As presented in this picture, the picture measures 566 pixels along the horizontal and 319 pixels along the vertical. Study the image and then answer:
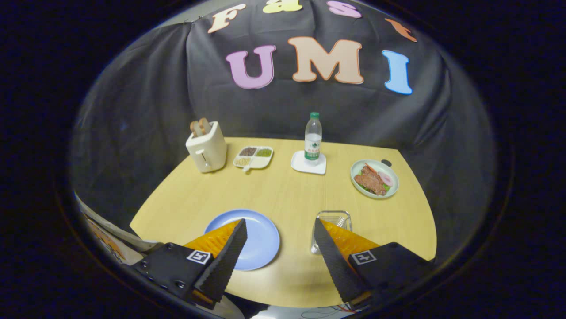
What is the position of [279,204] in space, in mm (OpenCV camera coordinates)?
(-19, 138, 431)

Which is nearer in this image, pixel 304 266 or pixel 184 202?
pixel 304 266

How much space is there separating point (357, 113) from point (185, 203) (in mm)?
876

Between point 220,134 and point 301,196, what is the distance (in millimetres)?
497

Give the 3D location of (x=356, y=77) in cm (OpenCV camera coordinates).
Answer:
(32.3, -46.3, 48.8)

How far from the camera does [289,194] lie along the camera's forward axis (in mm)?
461

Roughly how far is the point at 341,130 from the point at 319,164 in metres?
0.28

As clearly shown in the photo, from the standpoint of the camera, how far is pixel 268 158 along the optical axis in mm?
596

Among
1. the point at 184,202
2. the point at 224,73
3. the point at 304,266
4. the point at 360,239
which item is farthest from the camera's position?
the point at 224,73

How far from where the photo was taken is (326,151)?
0.63m

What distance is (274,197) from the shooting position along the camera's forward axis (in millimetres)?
454

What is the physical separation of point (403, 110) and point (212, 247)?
869mm

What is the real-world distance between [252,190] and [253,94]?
554 mm

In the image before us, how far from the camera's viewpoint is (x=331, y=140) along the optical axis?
73.2 cm

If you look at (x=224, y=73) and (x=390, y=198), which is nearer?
(x=390, y=198)

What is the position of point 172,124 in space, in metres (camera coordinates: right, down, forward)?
(-0.755, -0.309, 0.709)

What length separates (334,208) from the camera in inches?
15.81

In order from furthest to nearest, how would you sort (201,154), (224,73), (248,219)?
(224,73) > (201,154) > (248,219)

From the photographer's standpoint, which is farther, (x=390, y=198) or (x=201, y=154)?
(x=201, y=154)

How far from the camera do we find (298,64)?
1.675ft

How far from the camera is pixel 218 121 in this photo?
2.649 ft

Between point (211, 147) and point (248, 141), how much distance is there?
0.27m

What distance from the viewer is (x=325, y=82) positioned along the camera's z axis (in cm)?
54.6
